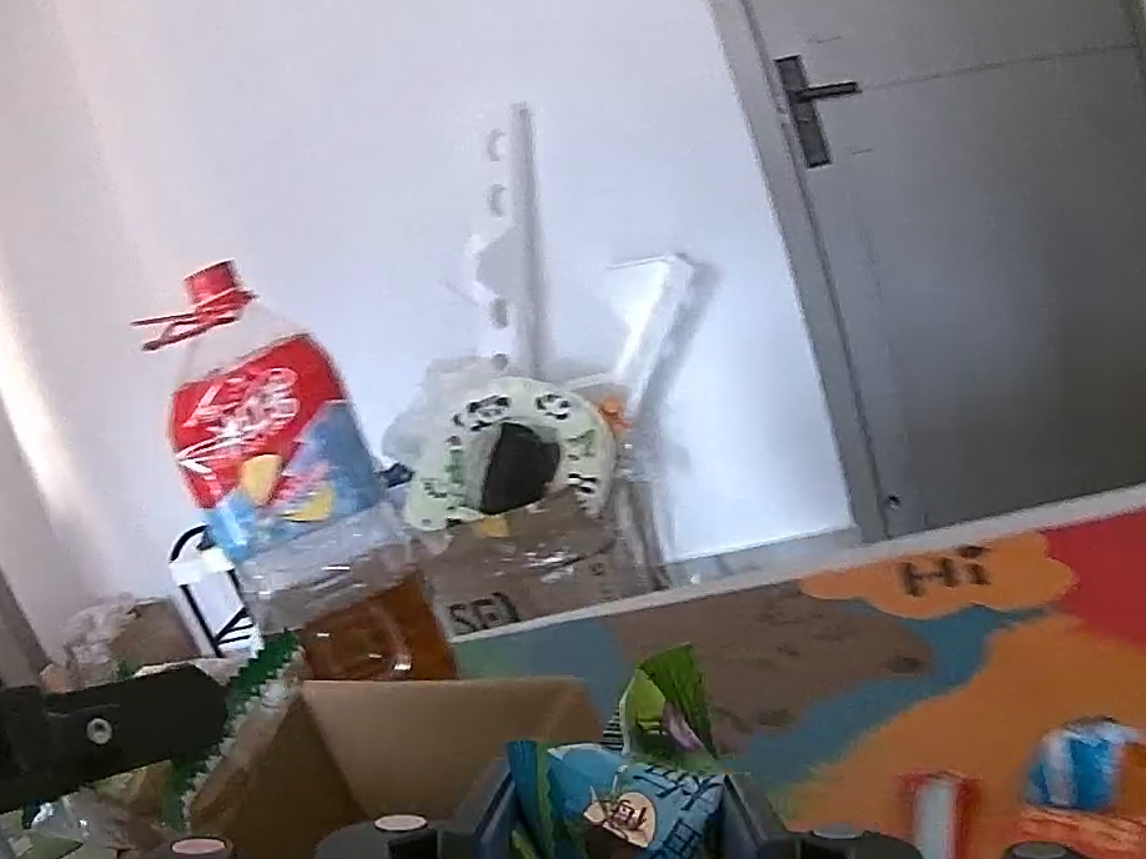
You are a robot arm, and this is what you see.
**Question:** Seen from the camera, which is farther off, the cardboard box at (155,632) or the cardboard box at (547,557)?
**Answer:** The cardboard box at (155,632)

